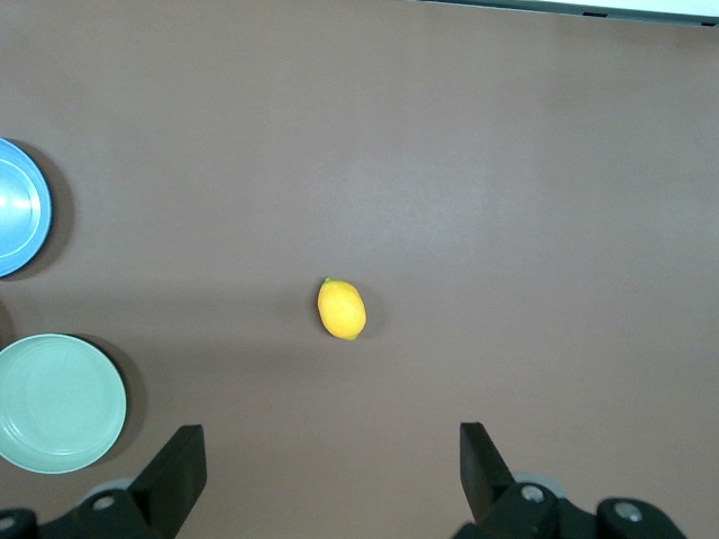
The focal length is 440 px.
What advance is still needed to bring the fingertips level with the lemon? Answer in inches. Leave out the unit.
16.2
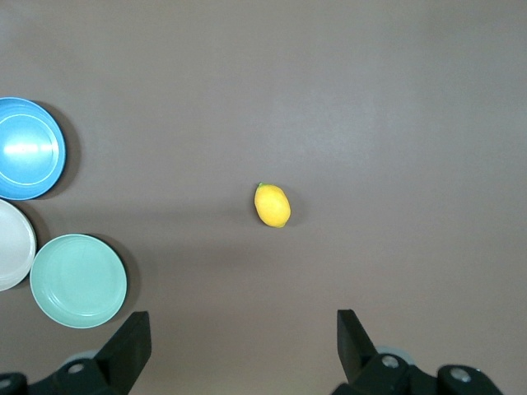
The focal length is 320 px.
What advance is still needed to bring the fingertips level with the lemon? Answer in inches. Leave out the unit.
16.3
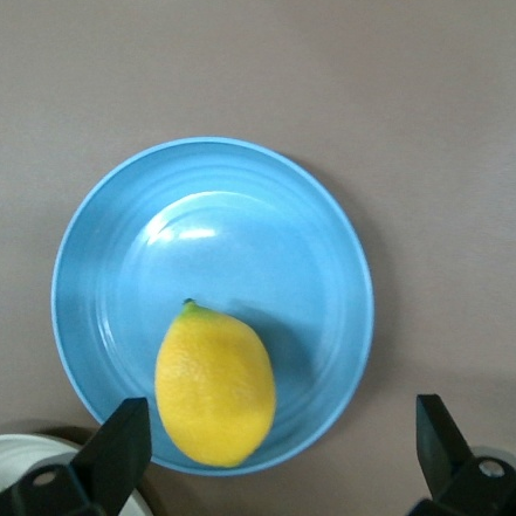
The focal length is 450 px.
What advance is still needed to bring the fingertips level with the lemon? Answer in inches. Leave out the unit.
2.1
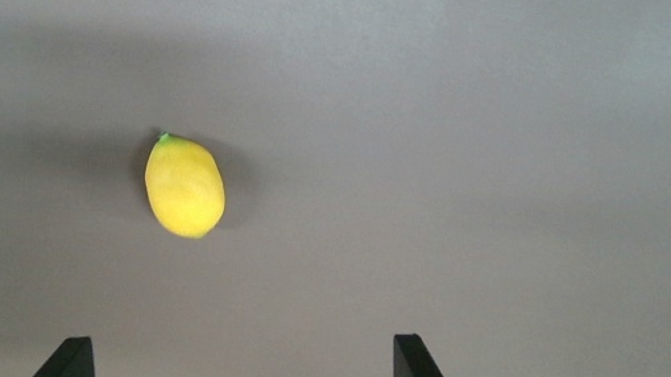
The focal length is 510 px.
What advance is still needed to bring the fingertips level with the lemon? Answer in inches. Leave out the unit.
9.3
